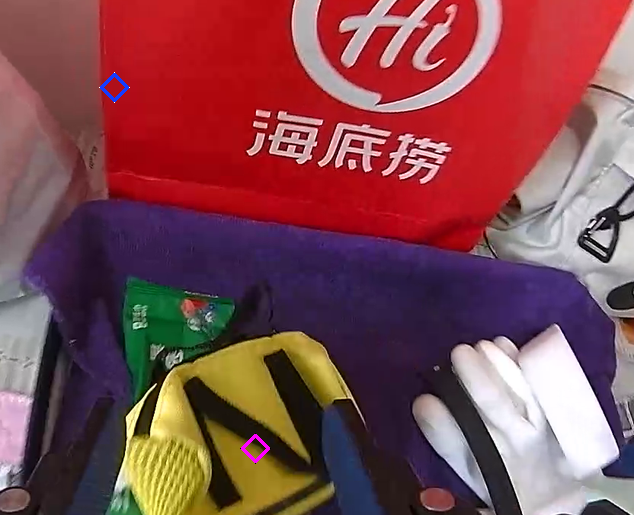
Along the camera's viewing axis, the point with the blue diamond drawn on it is 17.4cm out.
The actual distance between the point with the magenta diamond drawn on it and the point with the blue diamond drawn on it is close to 15.9cm.
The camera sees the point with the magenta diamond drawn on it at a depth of 17.0cm.
